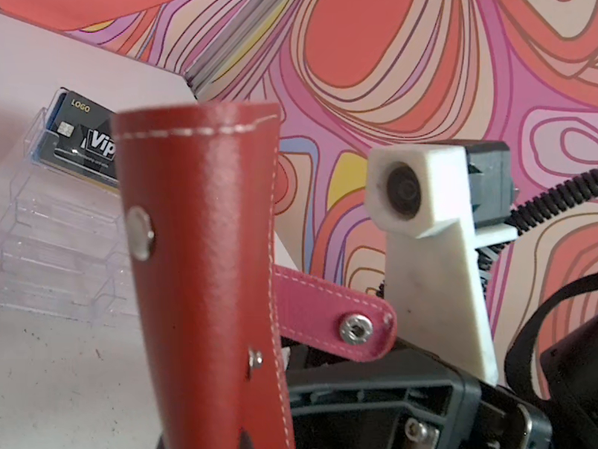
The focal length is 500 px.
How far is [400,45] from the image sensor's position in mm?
787

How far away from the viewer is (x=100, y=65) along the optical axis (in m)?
0.656

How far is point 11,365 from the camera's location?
1.063 ft

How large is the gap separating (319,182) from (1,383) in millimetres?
605

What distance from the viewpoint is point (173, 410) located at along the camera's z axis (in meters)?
0.067

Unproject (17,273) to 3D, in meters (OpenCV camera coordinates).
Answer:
(-0.224, 0.037, 0.364)

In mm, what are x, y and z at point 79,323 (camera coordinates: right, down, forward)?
(-182, 76, 390)

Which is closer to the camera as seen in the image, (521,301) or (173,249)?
(173,249)

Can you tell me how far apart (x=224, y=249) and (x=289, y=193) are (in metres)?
0.808

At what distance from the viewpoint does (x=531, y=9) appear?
28.09 inches

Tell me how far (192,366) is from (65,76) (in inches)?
23.82

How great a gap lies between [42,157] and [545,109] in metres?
0.629

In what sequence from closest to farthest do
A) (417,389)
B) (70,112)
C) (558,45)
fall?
(417,389) < (70,112) < (558,45)

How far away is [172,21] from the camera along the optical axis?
783 mm

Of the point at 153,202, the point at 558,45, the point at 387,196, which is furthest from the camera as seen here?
the point at 558,45

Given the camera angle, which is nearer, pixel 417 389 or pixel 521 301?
pixel 417 389

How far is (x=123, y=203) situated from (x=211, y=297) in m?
0.017

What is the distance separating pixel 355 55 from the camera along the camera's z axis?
81.6 cm

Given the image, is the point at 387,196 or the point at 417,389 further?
the point at 387,196

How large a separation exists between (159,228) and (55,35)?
670 millimetres

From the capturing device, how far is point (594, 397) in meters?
0.231

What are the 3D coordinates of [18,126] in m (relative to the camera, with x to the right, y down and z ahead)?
(-0.282, -0.091, 0.451)

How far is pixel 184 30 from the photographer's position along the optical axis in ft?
2.676
